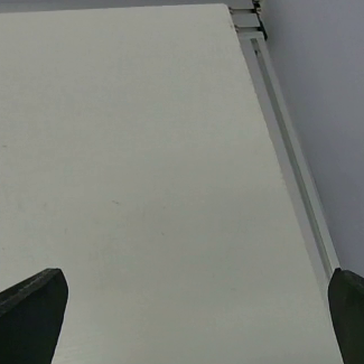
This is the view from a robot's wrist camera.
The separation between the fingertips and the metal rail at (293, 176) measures 36 centimeters.
